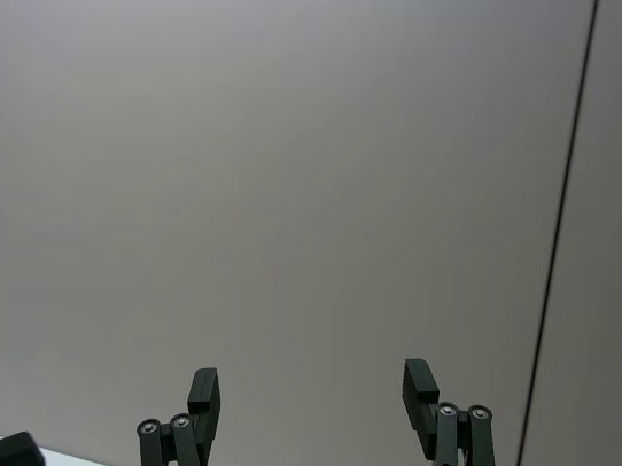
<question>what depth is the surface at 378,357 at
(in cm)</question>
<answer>Approximately 45.3 cm.</answer>
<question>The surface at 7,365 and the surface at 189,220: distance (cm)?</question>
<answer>I get 30.1 cm.</answer>
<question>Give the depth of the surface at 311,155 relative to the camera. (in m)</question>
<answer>Roughly 0.458 m.</answer>
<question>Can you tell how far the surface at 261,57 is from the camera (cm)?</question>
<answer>The surface at 261,57 sits about 46.2 cm away.</answer>
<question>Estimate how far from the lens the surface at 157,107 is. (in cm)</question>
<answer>The depth is 48.7 cm.</answer>
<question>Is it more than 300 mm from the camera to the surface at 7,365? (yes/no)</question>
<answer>yes</answer>
